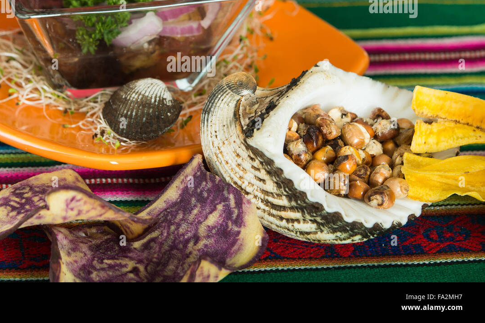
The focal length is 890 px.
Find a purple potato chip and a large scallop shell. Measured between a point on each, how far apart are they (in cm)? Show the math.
Purple potato chip: pixel (173, 236), depth ~ 36.8 cm
Large scallop shell: pixel (280, 179), depth ~ 36.6 cm
Offset in the image plane ~ 5.0 cm
Depth offset = 36.8 - 36.6 = 0.2 cm
Straight-line distance = sqrt(offset in the image plane**2 + depth offset**2) = sqrt(5.0**2 + 0.2**2) = 5.0 cm
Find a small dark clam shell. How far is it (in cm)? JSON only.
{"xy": [142, 110], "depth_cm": 41.6}
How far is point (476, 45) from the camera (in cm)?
53.4
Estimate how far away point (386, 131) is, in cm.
39.4
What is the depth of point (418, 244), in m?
0.398
